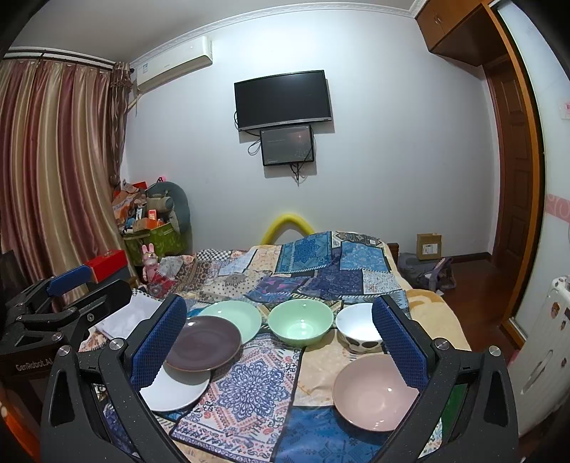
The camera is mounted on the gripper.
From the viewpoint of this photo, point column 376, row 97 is 138.3 cm away.
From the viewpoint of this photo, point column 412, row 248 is 170.5 cm away.
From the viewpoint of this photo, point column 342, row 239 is 95.1 cm away.
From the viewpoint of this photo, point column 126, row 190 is 185.1 cm away.
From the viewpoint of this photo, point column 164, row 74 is 149.4 cm away.
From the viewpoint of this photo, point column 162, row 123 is 173.0 cm away.
